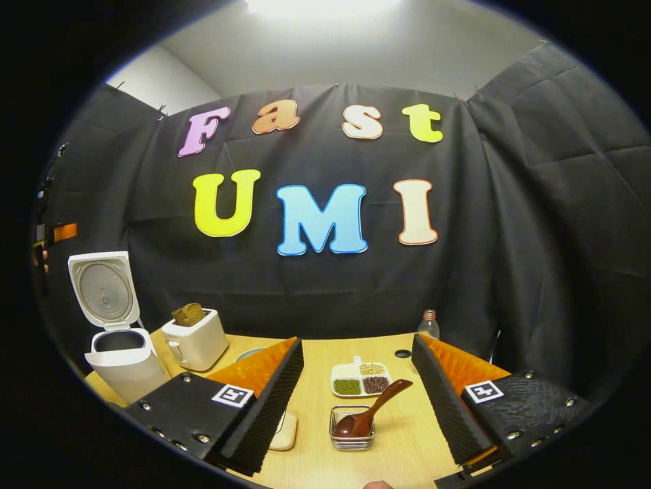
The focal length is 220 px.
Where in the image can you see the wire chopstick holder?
(351, 442)

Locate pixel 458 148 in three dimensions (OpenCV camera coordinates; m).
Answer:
(0.595, -0.517, 0.780)

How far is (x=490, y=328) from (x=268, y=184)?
109.3 centimetres

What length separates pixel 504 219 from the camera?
0.595 meters

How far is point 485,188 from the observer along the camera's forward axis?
0.702 metres

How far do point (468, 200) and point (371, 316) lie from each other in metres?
0.679

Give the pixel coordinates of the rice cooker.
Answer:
(123, 360)

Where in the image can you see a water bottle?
(428, 324)

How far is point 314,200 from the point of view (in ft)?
2.717

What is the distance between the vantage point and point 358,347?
25.56 inches

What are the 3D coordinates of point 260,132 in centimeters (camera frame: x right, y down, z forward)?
(-31.8, -57.9, 85.3)

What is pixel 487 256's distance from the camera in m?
0.666

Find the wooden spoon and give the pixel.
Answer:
(367,414)

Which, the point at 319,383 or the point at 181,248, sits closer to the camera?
the point at 319,383

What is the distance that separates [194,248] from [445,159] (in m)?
1.192

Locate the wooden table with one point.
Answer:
[407, 435]

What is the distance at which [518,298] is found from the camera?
1.596 feet

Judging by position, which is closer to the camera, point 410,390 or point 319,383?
point 410,390

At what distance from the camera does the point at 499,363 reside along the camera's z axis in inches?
19.55

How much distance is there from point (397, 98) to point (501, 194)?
2.482 ft

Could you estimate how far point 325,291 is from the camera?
813 mm

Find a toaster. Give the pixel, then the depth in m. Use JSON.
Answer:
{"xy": [196, 343], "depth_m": 0.479}

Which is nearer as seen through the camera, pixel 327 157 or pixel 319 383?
pixel 319 383
